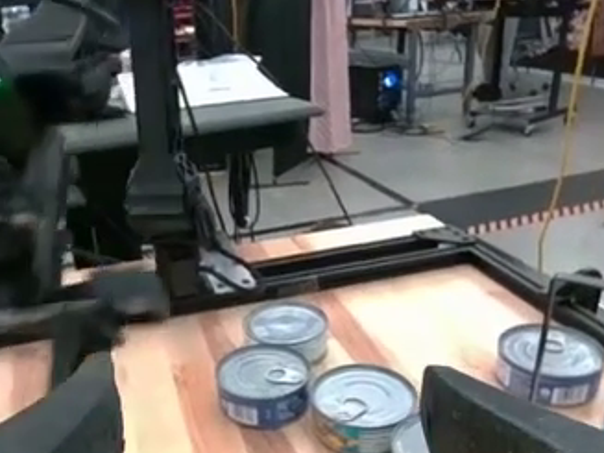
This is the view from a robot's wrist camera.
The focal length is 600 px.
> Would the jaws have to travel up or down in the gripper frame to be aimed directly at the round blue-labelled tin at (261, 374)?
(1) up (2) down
2
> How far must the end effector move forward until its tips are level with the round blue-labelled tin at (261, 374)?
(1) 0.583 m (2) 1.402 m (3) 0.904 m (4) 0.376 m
4
